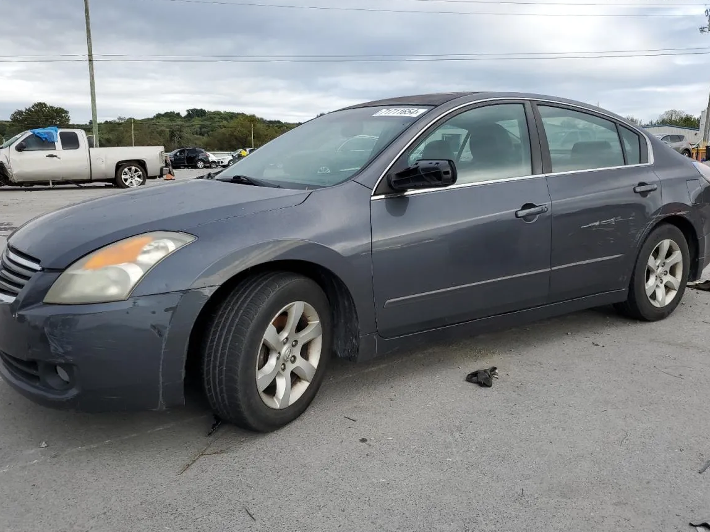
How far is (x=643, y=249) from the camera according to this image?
4.51m

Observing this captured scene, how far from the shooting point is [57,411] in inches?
124

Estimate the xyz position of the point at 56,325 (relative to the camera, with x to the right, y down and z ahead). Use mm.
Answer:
(-1194, 240, 2545)

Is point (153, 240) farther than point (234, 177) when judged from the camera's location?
No

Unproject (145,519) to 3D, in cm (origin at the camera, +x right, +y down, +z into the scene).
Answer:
(-76, 92, 230)

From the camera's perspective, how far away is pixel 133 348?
2.58 meters

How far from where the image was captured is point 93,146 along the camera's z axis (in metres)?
19.0

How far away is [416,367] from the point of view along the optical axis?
3858 mm

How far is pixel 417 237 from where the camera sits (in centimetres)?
334

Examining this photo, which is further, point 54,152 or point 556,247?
point 54,152

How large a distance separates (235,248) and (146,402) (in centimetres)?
75

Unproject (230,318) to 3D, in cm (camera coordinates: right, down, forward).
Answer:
(-54, 23, 277)

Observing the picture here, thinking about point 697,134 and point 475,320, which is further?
point 697,134

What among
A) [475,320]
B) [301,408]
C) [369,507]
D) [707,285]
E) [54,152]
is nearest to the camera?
[369,507]

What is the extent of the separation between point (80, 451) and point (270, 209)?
1.37 metres

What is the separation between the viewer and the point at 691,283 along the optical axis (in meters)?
6.01

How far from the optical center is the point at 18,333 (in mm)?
2648

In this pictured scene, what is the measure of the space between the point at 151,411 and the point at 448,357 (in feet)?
5.95

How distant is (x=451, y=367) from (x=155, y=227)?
1.97 meters

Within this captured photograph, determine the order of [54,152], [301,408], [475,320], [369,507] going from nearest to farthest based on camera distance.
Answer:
[369,507]
[301,408]
[475,320]
[54,152]

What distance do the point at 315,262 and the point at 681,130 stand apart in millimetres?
67838

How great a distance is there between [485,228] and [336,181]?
89 centimetres

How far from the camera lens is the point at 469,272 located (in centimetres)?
354
